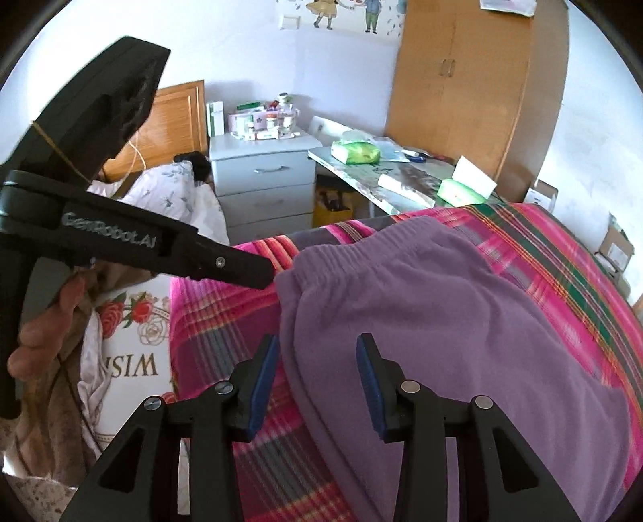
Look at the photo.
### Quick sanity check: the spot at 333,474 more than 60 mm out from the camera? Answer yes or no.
yes

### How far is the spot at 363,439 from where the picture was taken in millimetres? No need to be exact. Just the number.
100

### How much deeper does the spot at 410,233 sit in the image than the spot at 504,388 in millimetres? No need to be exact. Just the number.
69

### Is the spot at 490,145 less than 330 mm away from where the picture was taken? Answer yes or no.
no

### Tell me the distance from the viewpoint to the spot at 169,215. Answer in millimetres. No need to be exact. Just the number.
654

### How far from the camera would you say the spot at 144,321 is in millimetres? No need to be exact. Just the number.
462

